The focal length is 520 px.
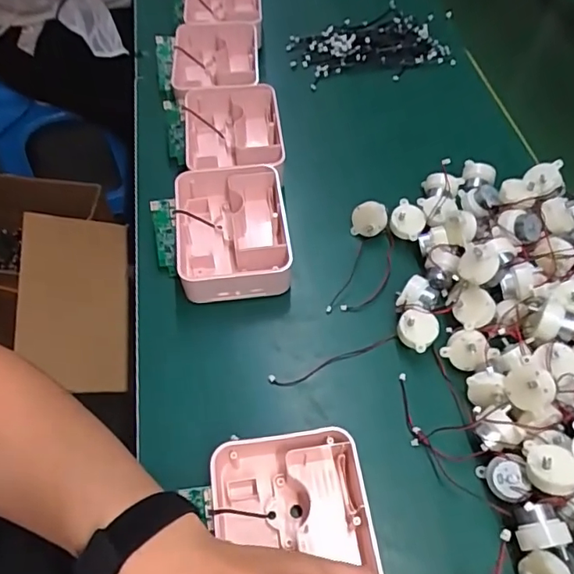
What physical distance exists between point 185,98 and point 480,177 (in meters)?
0.320

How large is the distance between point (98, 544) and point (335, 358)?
230 mm

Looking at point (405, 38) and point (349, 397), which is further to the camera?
point (405, 38)

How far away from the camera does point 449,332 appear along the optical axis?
43.4cm

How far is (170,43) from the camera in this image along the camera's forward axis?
24.15 inches

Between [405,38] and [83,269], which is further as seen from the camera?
[83,269]

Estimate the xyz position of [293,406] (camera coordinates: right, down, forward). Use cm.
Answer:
(0.5, 9.7, 42.1)

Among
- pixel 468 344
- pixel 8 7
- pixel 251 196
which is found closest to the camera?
pixel 468 344

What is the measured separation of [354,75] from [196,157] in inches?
10.25

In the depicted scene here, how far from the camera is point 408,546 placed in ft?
1.222

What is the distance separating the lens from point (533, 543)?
0.337 meters

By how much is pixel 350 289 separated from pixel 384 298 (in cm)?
3.2

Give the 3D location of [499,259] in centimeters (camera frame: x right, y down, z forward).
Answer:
(17.5, -2.2, 42.7)

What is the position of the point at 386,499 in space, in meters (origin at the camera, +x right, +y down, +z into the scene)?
(0.074, 0.158, 0.389)

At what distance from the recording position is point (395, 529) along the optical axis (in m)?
0.379

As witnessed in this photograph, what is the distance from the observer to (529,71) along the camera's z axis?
1258mm

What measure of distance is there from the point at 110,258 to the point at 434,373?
0.679 meters

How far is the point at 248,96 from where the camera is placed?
0.570 m

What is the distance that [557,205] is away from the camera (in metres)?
0.467

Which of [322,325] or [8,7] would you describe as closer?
[322,325]

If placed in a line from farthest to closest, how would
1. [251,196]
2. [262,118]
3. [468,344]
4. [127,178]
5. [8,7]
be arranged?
[127,178] > [8,7] > [262,118] > [251,196] > [468,344]

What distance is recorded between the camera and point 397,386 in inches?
16.74

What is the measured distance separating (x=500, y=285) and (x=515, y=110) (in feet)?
3.350
